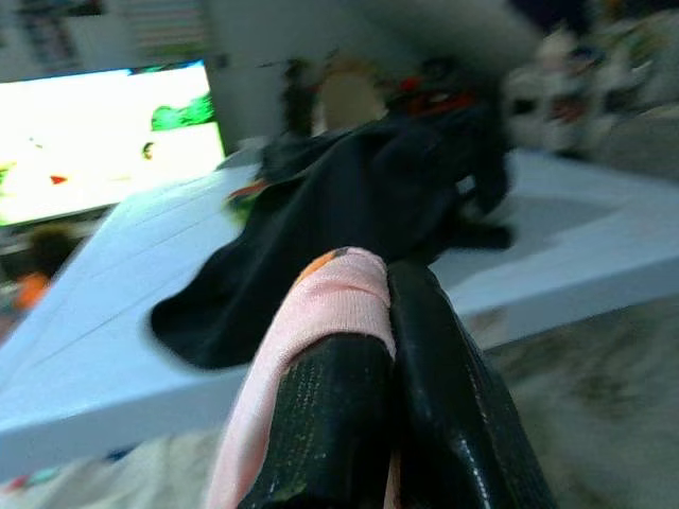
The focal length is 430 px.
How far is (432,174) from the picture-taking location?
380mm

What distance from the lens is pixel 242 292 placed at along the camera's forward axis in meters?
0.304

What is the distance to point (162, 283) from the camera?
0.448 m

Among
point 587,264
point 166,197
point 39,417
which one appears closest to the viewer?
point 39,417

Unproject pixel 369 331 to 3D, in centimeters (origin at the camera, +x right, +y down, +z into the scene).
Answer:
(0.5, 1.2, 6.4)

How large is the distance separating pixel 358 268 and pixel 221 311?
0.889 ft

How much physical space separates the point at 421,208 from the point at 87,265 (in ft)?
1.391

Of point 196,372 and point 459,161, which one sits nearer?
point 196,372

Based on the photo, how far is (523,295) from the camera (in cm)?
33.5

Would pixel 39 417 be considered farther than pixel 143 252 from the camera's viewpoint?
No

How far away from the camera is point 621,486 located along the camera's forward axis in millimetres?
954

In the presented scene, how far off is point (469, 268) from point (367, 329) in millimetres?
334

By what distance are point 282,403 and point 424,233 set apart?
1.084ft

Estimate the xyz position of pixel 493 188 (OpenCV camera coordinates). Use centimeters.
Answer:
(15.7, -6.2, 43.3)

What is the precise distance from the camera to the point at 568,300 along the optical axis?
1.143ft

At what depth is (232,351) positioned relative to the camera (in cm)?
29.1

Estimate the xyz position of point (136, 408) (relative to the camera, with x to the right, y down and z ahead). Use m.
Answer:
(-0.135, 0.106, 0.286)

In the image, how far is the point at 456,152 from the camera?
0.399 meters

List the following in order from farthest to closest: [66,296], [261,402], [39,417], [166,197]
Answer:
[166,197], [66,296], [39,417], [261,402]

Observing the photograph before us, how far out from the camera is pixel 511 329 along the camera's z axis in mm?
339

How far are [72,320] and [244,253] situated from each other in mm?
178

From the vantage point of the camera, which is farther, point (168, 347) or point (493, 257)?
point (493, 257)

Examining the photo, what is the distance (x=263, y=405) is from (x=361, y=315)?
0.065 feet
